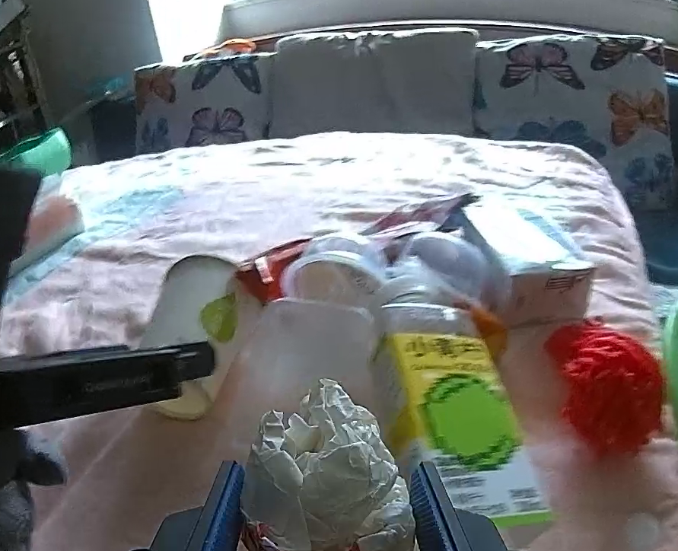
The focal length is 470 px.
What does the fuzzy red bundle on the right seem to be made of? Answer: It seems to be made of yarn or a similar stringy fibre.
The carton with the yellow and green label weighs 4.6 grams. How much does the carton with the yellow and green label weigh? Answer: It weighs 4.6 grams.
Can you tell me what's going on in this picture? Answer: A robotic gripper is over a pink-covered surface scattered with empty-looking containers, packaging and a red bundle, with butterfly-patterned cushions behind.
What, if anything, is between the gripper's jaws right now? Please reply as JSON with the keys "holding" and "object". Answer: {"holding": true, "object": "crumpled whitish wad"}
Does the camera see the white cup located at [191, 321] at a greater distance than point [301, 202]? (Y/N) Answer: N
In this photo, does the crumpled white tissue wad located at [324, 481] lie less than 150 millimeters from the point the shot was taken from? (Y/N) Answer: Y
